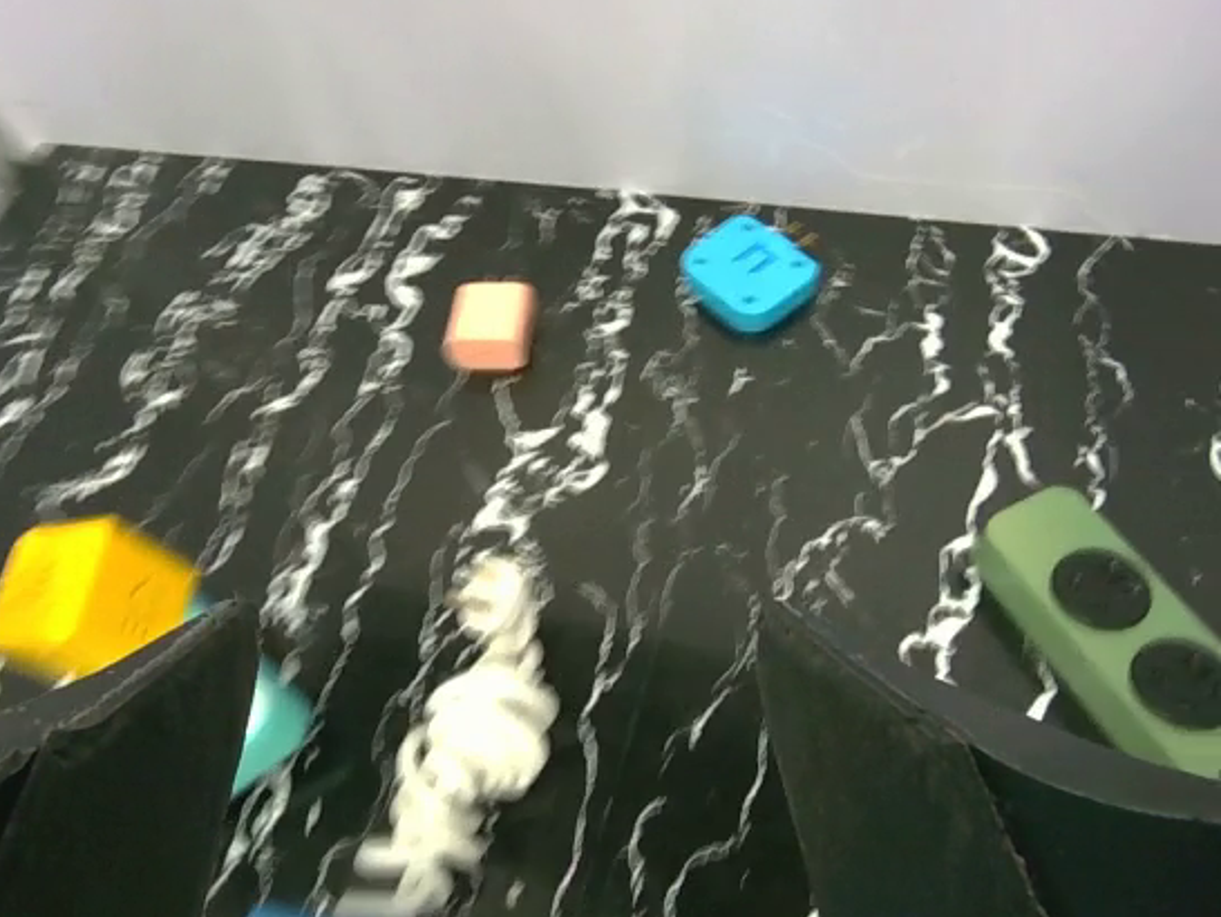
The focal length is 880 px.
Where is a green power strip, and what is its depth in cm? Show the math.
Position in the image: (1134, 656)
Edges: (1065, 685), (1168, 588)
Apparent size = sqrt((1168 - 1065)^2 + (685 - 588)^2) = 141 px
Actual size: about 5.5 cm
Distance = focal length * actual size / apparent size = 880 * 5.5 / 141 = 34.3 cm
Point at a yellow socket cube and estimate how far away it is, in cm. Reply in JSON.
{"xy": [90, 589], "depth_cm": 38.0}
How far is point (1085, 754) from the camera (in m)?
0.083
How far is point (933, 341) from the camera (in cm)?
46.2
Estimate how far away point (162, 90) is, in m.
0.614
